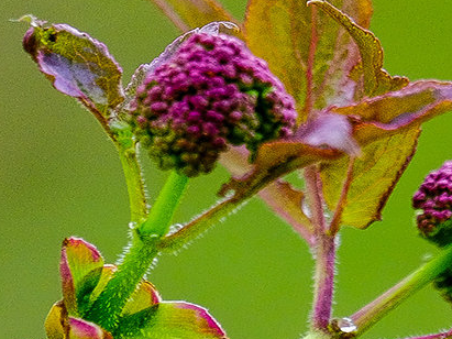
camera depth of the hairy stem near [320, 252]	14.6 cm
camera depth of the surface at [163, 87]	12.5 cm
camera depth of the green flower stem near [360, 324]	13.7 cm
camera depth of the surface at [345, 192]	14.5 cm
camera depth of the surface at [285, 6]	14.4 cm
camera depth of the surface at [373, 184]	14.4 cm
